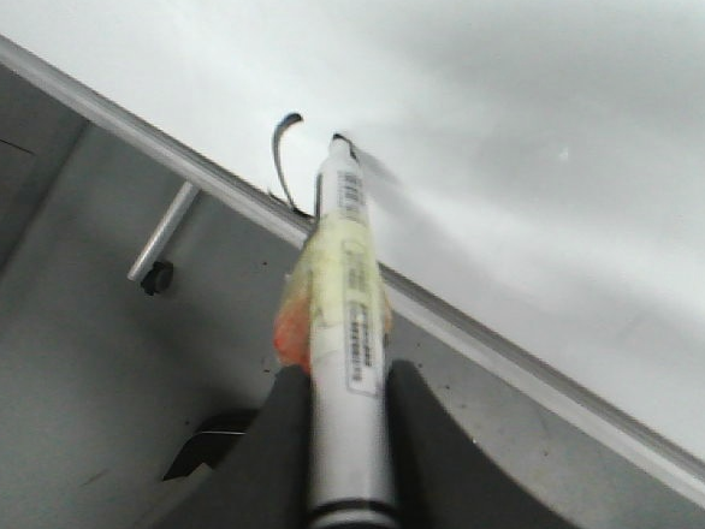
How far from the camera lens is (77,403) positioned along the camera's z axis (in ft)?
3.903

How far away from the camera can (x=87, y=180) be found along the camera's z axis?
4.105 ft

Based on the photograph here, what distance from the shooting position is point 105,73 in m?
0.249

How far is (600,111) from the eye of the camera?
0.416 ft

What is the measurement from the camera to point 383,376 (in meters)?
0.109

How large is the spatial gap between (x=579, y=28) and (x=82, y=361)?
49.41 inches

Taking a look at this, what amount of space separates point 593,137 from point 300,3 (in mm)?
83

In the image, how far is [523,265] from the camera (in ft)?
0.578

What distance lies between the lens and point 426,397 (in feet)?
0.323

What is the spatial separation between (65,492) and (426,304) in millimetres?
1194

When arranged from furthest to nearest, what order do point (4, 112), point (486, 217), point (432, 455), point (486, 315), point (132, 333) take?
point (132, 333), point (4, 112), point (486, 315), point (486, 217), point (432, 455)

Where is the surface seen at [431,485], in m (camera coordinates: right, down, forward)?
(0.010, 0.028, 0.075)

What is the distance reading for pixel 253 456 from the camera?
0.082 metres

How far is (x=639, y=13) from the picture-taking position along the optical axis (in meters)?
0.108

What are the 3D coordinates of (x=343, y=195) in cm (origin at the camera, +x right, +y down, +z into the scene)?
(-0.2, -1.8, 15.1)

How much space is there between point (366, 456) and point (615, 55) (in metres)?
0.090

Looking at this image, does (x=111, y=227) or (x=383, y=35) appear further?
(x=111, y=227)

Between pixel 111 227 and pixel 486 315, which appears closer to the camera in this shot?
pixel 486 315

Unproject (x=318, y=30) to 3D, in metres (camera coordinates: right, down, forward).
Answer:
(-0.009, -0.064, 0.159)

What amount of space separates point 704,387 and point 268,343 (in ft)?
3.220

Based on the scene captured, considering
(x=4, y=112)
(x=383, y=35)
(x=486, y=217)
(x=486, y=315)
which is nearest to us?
(x=383, y=35)
